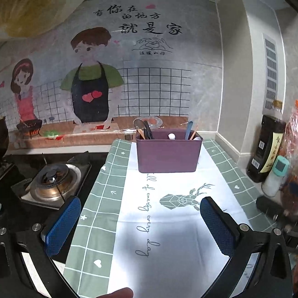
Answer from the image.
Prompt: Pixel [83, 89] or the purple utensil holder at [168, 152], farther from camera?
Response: Pixel [83, 89] is further away.

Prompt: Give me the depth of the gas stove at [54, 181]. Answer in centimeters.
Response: About 32.2 centimeters.

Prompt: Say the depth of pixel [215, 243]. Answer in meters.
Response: Somewhere near 0.209 meters.

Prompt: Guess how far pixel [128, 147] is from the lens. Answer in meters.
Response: Somewhere near 0.542 meters.

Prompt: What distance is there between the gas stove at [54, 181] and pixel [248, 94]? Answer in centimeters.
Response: The distance is about 64.1 centimeters.

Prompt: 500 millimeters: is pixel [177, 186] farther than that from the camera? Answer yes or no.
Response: no

